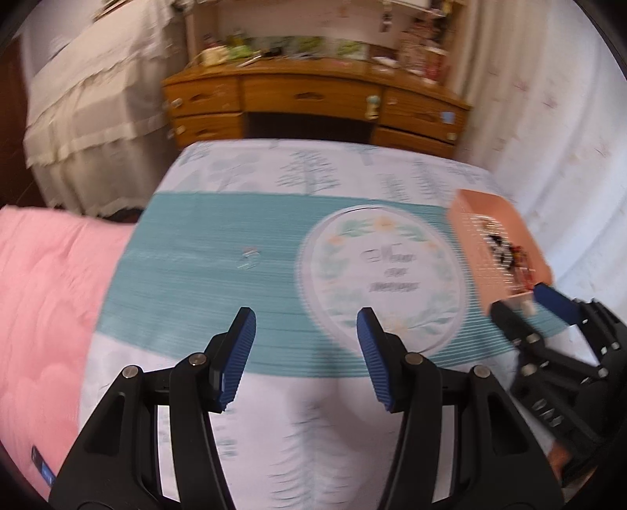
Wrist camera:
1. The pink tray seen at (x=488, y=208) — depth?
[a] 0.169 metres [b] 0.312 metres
[b]
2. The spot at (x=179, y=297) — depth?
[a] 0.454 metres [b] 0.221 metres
[b]
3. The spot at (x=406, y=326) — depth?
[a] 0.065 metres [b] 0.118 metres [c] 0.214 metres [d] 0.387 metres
[c]
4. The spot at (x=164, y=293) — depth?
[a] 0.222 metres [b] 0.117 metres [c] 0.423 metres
[a]
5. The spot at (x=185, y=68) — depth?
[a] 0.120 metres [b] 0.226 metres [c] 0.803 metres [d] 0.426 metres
[c]
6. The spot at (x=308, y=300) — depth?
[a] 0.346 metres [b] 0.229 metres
[b]
